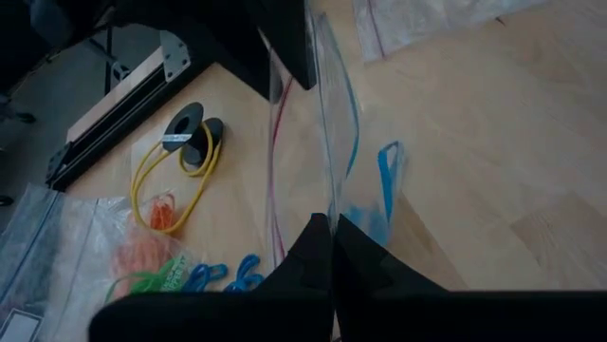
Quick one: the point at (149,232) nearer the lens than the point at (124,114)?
yes
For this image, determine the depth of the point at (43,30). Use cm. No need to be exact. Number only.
13
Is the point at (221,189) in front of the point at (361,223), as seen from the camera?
no
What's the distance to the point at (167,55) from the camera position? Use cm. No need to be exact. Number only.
50
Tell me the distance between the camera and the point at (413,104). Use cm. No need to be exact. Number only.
27
